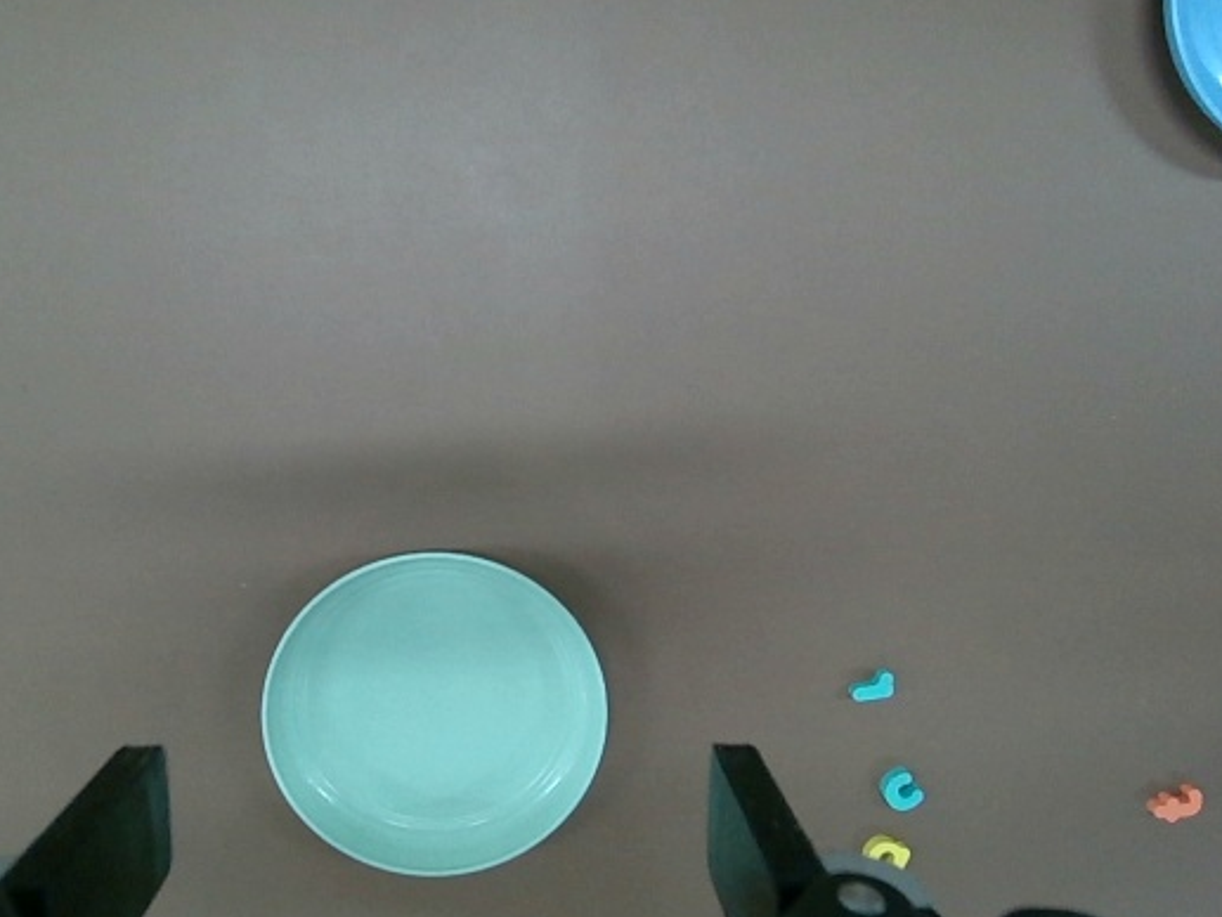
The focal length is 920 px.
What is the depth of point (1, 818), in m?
0.552
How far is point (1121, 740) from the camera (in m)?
0.568
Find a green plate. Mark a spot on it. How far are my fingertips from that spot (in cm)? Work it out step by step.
Where the fingertips would meet: pixel (441, 765), depth ≈ 16.4 cm
Green plate: pixel (436, 693), depth ≈ 54.6 cm
Ahead = object depth − fingertip depth = 54.6 − 16.4 = 38.2 cm
Right of the fingertips ≈ -2.7 cm
Down from the fingertips ≈ 10.1 cm
Straight-line distance = √(ahead² + right² + down²) = √(38.2² + (-2.7)² + 10.1²) = 39.6 cm
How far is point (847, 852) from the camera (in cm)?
57.3
